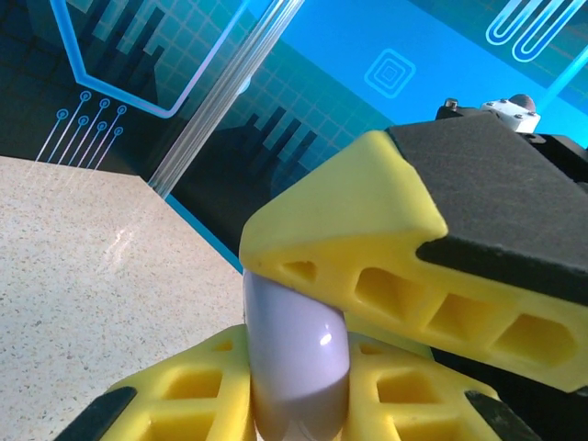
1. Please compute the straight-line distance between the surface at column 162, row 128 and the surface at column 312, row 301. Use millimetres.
Somewhere around 731 millimeters.
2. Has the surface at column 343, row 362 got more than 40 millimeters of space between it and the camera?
yes
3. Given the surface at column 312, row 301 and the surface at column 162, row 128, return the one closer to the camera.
It looks like the surface at column 312, row 301 is nearer.
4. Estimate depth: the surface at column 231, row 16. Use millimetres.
Looks like 659 millimeters.
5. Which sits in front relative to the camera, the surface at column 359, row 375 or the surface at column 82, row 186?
That's the surface at column 359, row 375.
